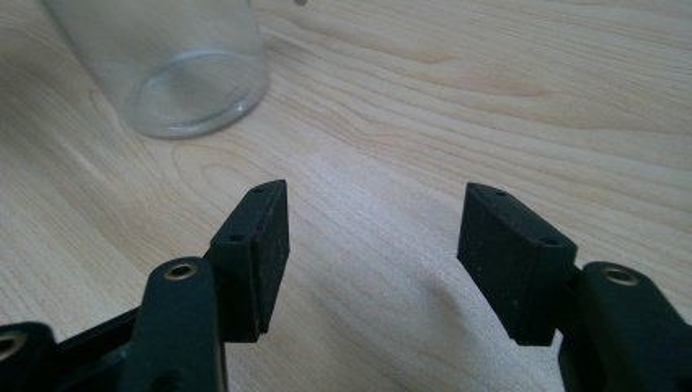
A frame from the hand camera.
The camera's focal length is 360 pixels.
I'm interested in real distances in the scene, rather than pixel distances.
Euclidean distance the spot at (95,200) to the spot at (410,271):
13.1 cm
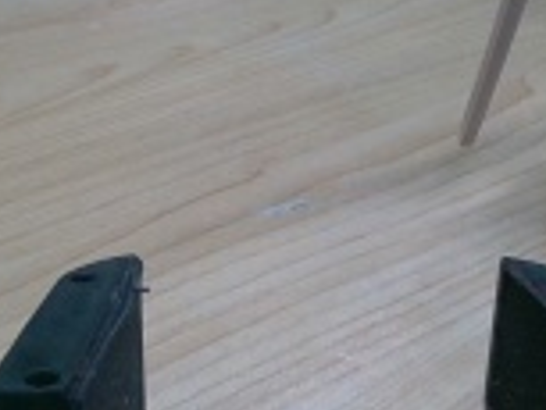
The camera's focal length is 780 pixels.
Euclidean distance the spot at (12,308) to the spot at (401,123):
15.5 cm
